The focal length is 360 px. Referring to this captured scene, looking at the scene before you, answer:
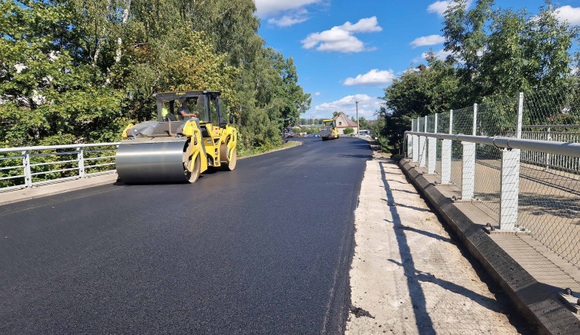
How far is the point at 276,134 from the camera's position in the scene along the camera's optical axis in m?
36.1

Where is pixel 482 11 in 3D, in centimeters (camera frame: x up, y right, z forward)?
(550, 680, 1284)

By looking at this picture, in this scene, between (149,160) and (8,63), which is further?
(8,63)

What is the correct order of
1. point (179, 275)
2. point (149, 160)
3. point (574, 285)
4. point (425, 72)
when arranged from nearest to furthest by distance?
point (574, 285), point (179, 275), point (149, 160), point (425, 72)

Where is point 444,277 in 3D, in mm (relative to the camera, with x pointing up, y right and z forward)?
(-1089, 1525, 3598)

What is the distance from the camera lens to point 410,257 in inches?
165

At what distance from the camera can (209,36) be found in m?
25.7

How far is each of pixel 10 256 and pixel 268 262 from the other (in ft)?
10.1

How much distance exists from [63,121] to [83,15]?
4.89 meters

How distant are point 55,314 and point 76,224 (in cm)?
324

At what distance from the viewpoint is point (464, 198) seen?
571cm

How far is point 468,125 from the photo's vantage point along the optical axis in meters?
7.19

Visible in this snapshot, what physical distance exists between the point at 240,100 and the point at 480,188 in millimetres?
22160

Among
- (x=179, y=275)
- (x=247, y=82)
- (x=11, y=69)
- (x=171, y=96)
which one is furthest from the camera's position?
(x=247, y=82)

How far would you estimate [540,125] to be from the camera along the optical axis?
5039 millimetres

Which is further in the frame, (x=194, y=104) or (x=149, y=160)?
(x=194, y=104)

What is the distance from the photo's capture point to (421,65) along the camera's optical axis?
26.5m

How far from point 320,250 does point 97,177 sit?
9043mm

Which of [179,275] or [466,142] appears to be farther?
[466,142]

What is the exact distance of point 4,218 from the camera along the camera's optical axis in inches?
246

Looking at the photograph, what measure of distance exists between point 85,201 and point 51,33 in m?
12.3

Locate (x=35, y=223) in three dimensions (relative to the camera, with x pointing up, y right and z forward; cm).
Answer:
(-91, -411, 589)

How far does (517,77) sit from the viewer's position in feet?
34.6
